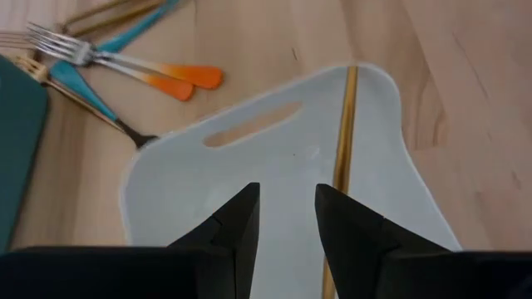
Query: Going 5 inches along the direction the fingers point: short of the white tray at (187, 175) still?
Options: No | Yes
Result: No
Query: How far forward, along the gripper's axis, is the gold fork at (36, 69) from the tips of the jaws?
Options: 7.3 inches | 4.2 inches
Result: 7.3 inches
Query: Would the gripper have to move left or right to meet the gold fork at (36, 69)?
Options: left | right
Result: left
Query: What lateral correction lines the TCP up with the white tray at (187, 175)?
Options: right 2.9 inches | left 2.9 inches
Result: left 2.9 inches
